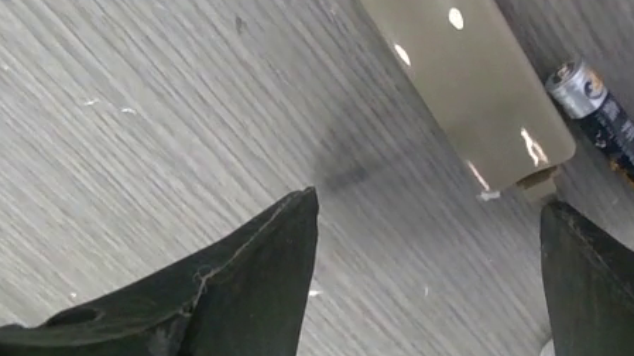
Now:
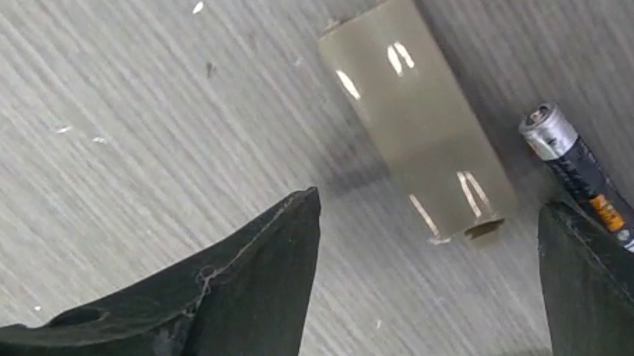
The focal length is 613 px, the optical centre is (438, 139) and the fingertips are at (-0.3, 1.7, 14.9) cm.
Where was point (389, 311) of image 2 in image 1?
[437, 276]
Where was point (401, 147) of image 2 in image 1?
[446, 94]
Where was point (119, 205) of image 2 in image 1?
[151, 179]
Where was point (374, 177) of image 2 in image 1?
[416, 129]
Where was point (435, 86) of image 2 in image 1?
[482, 26]
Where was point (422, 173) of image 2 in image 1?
[469, 120]
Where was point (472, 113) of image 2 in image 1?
[522, 53]
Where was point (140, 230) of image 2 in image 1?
[174, 205]
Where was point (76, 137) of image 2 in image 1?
[104, 109]
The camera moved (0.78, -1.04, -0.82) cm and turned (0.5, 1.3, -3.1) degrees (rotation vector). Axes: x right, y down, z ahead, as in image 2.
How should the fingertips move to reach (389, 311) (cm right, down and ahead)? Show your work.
Same point in image 1: (437, 276)
Lens distortion: small
With the camera's turn undone = (437, 276) rotated by (-0.5, -1.3, 3.1) degrees = (416, 281)
Parallax in y = 281 - 311 = -30 px
Pixels from centre = 281 - 139 = 142 px
Depth = (focal length · move down - pixels from centre · move ahead) / parallax = (613 · (-1.04) - 142 · (-0.82)) / (-30) = (-637.52 - (-116.44)) / (-30) = -521.08 / (-30) = 17.4 cm
Right of the camera = (x - centre x) · depth / focal length = (389 - 438) · 17.4 / 613 = -1.4 cm
Down from the camera = (y - centre y) · depth / focal length = (311 - 139) · 17.4 / 613 = 4.9 cm
Offset = (right, down, depth) - fingertips = (-1.4, 4.9, 17.4) - (-0.3, 1.7, 14.9) = (-1.1, 3.2, 2.5) cm
Would the fingertips close on that exact spot? no
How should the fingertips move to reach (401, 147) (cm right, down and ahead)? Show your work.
Same point in image 1: (446, 94)
Lens distortion: small
With the camera's turn undone = (446, 94) rotated by (-0.5, -1.3, 3.1) degrees = (434, 99)
Parallax in y = 99 - 147 = -48 px
Pixels from centre = 99 - 139 = -40 px
Depth = (focal length · move down - pixels from centre · move ahead) / parallax = (613 · (-1.04) - (-40) · (-0.82)) / (-48) = (-637.52 - 32.8) / (-48) = -670.32 / (-48) = 14.0 cm
Right of the camera = (x - centre x) · depth / focal length = (401 - 438) · 14.0 / 613 = -0.8 cm
Down from the camera = (y - centre y) · depth / focal length = (147 - 139) · 14.0 / 613 = 0.2 cm
Offset = (right, down, depth) - fingertips = (-0.8, 0.2, 14.0) - (-0.3, 1.7, 14.9) = (-0.5, -1.5, -0.9) cm
Would the fingertips close on that exact spot? maybe
